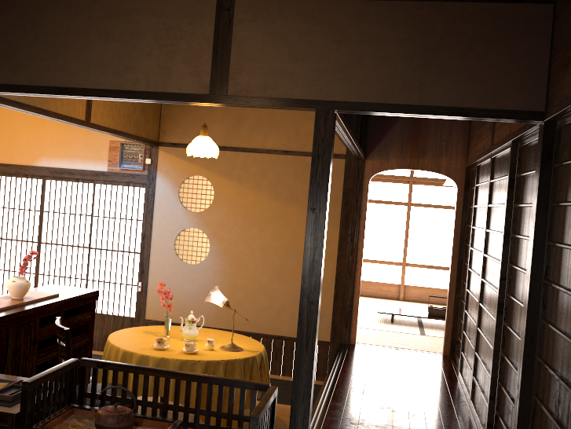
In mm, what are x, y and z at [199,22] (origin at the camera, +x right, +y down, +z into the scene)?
(-483, -1073, 3860)

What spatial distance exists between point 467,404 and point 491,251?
1.30 metres

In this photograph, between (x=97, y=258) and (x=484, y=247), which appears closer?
(x=484, y=247)

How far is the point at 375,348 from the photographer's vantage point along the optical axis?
753 cm

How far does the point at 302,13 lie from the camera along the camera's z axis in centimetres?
377

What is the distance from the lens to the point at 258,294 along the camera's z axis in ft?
25.5

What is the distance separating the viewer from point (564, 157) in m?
3.41

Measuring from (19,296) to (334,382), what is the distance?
2.68 metres

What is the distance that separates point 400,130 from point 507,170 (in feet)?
9.22

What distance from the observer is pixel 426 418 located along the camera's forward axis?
5.15m

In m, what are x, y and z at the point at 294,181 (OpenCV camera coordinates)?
(0.10, -0.36, 7.71)

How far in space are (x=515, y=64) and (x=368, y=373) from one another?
355cm

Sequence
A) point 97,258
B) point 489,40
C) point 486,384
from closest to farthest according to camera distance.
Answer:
point 489,40 < point 486,384 < point 97,258

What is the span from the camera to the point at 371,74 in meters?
3.72

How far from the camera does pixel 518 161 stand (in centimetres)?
460

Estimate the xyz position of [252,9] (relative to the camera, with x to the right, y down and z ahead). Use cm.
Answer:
(-18, -112, 381)

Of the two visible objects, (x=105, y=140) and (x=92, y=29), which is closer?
(x=92, y=29)

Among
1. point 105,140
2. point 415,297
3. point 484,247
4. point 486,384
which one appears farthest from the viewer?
point 415,297

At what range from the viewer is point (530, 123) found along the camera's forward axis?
3.95 metres

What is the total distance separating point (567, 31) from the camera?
3.27 metres

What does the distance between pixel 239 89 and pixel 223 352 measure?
8.12 ft

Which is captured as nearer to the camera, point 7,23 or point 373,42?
point 373,42

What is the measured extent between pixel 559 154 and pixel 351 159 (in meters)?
4.15
